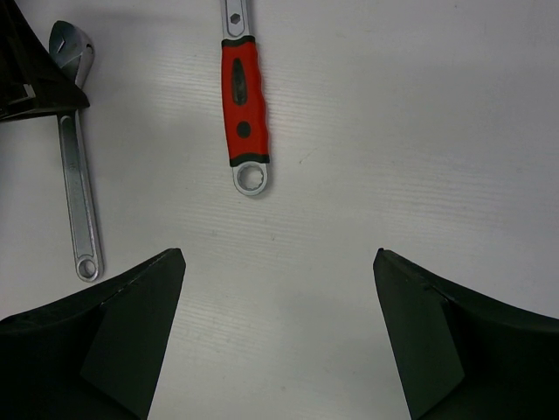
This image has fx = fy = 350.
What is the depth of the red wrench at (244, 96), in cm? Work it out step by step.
Actual size ≈ 3.3 cm
Opposite edges: (223, 98), (262, 95)
Apparent size = √((262 - 223)² + (98 - 95)²) = 39 px
Depth = focal length · actual size / apparent size = 350 · 3.3 / 39 = 29.6 cm
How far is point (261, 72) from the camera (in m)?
0.293
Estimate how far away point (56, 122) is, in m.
0.331
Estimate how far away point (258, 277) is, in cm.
29.6
